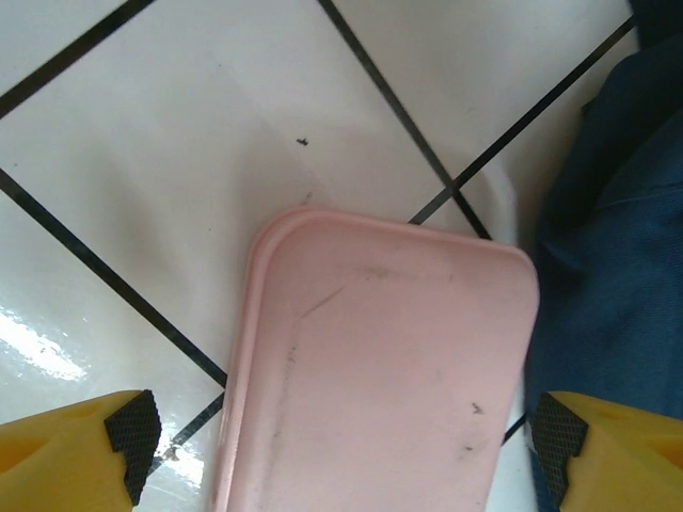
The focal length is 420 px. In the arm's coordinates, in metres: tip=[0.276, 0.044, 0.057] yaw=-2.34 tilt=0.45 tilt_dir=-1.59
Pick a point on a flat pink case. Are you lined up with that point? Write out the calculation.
Flat pink case: pixel (384, 363)
Where the gripper would land: (315, 368)
Offset right in the picture ≈ 0.020 m
Offset up in the picture ≈ -0.001 m
Picture right, in the arm's axes = (cos(yaw), sin(yaw)) = (cos(-2.34), sin(-2.34)) = (-0.696, -0.718)
Picture up, in the arm's axes = (-sin(yaw), cos(yaw)) = (0.718, -0.696)
Move = offset right × picture right + offset up × picture up = 0.020 × (-0.696, -0.718) + (-0.001) × (0.718, -0.696) = (-0.015, -0.014) m
New position = tip + move = (0.276, 0.044) + (-0.015, -0.014) = (0.261, 0.030) m
Distance to move = √((-0.015)² + (-0.014)²) = 0.021 m
Lined up (within 0.02 m)? 0.021 ≥ 0.02, so no
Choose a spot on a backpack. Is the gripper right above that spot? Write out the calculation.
Backpack: pixel (614, 267)
Where the gripper would land: (315, 368)
Offset right in the picture ≈ 0.087 m
Offset up in the picture ≈ 0.025 m
Picture right, in the arm's axes = (cos(yaw), sin(yaw)) = (cos(-2.34), sin(-2.34)) = (-0.696, -0.718)
Picture up, in the arm's axes = (-sin(yaw), cos(yaw)) = (0.718, -0.696)
Move = offset right × picture right + offset up × picture up = 0.087 × (-0.696, -0.718) + 0.025 × (0.718, -0.696) = (-0.043, -0.080) m
New position = tip + move = (0.276, 0.044) + (-0.043, -0.080) = (0.233, -0.036) m
Distance to move = √((-0.043)² + (-0.080)²) = 0.091 m
Lined up (within 0.02 m)? 0.091 ≥ 0.02, so no
